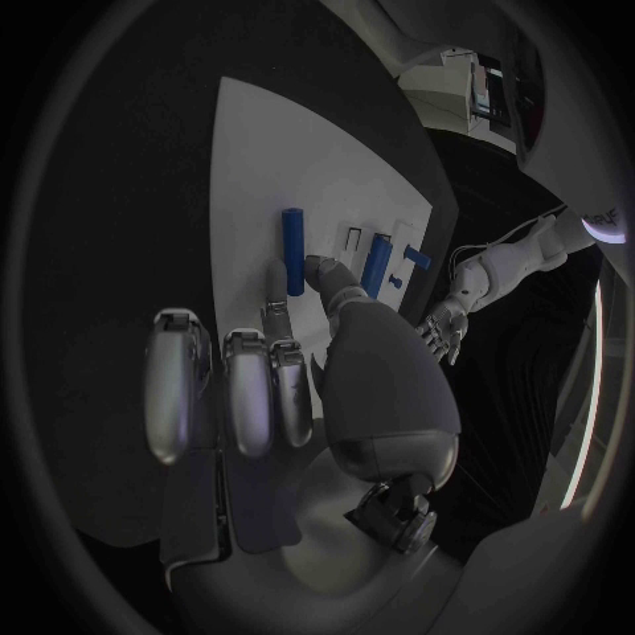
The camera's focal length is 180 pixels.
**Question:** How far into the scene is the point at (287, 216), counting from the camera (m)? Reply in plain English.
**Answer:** The point at (287, 216) sits about 0.111 m away.

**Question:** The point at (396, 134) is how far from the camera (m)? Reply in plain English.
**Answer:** Around 0.160 m.

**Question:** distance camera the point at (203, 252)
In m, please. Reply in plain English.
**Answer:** It's about 0.097 m away.

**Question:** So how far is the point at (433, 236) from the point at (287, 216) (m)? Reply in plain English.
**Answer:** The distance is about 0.437 m.

